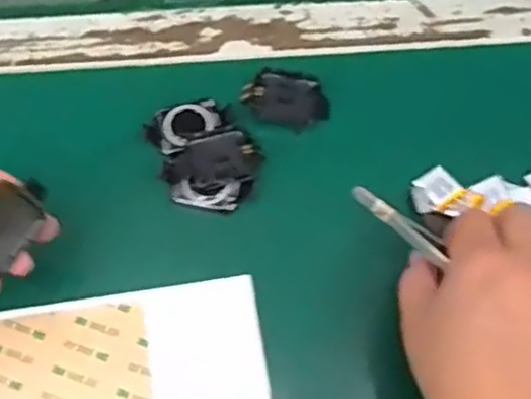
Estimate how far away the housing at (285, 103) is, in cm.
41.5
